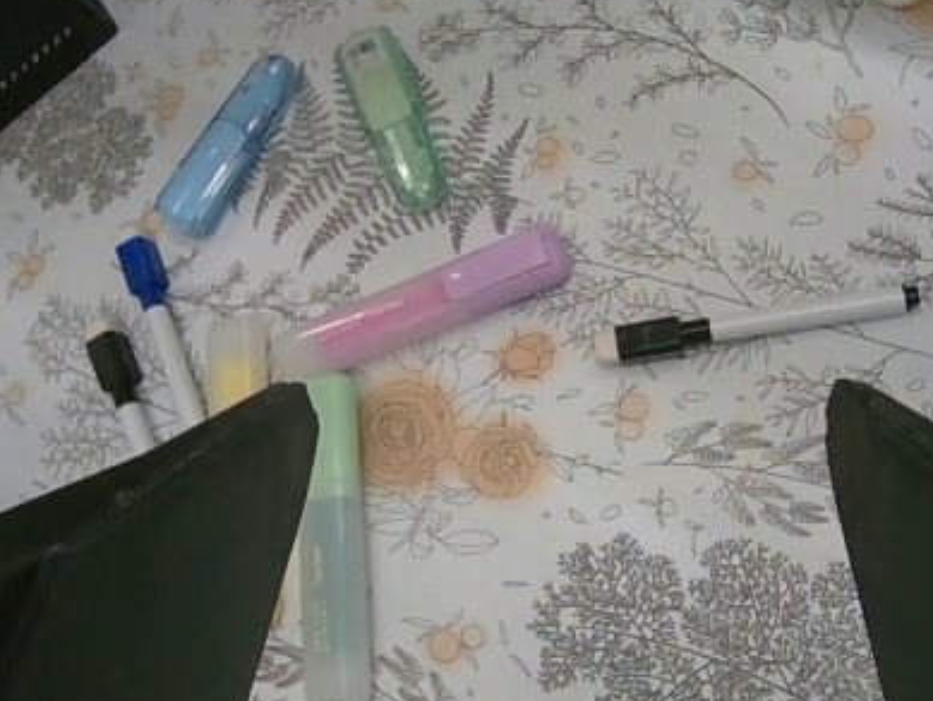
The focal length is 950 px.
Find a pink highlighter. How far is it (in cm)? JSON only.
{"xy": [524, 262], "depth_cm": 34.7}
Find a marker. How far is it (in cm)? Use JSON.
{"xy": [667, 334], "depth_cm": 33.1}
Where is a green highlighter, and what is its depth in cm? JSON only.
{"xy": [375, 68], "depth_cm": 38.7}
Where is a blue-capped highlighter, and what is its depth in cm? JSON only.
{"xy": [200, 190], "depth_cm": 39.0}
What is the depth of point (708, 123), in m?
0.361
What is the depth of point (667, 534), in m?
0.323
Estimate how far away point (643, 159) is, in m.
0.363
